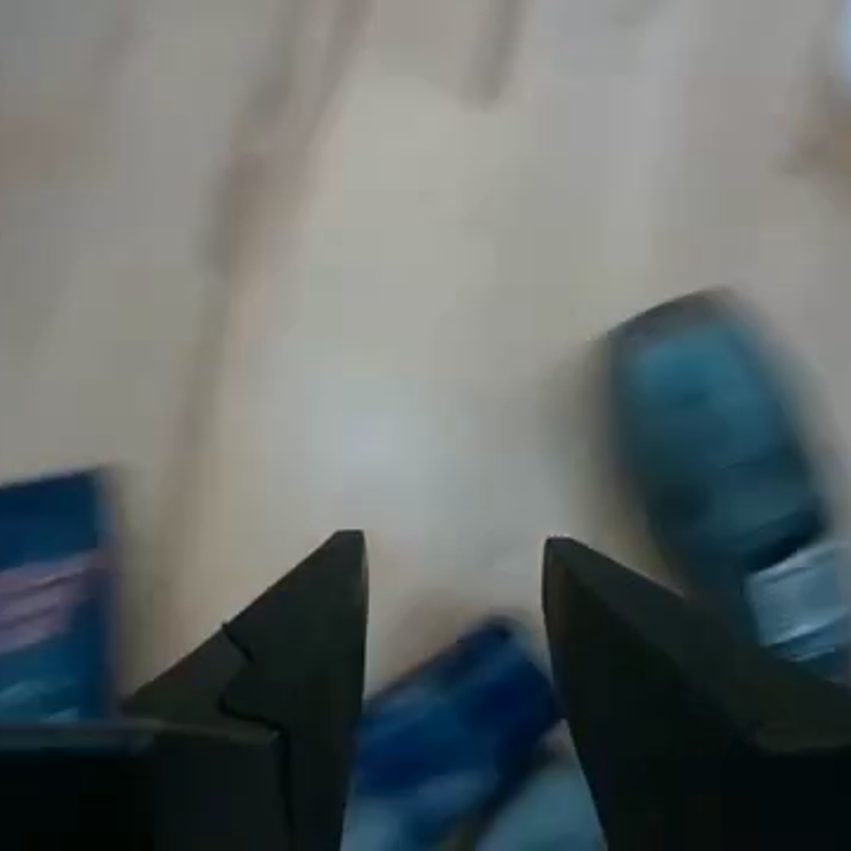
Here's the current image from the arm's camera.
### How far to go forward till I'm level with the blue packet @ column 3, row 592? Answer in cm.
Approximately 4.0 cm.

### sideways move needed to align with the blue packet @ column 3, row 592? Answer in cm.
My estimate is 9.0 cm left.

